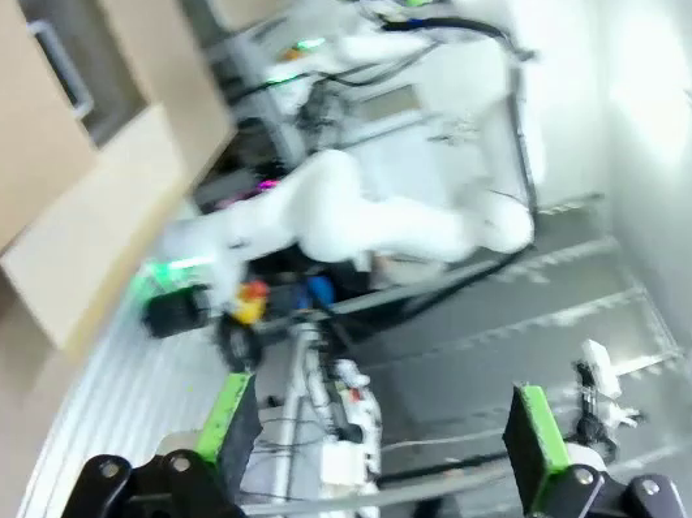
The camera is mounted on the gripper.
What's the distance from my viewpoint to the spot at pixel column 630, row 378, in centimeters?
260.6 cm
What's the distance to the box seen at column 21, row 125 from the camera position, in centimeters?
33.7 cm
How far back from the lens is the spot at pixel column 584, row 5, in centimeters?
281.5 cm
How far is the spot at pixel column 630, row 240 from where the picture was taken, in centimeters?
326.2 cm
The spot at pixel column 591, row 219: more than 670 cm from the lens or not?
Nope
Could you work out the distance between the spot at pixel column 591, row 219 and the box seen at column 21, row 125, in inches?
161.2 in
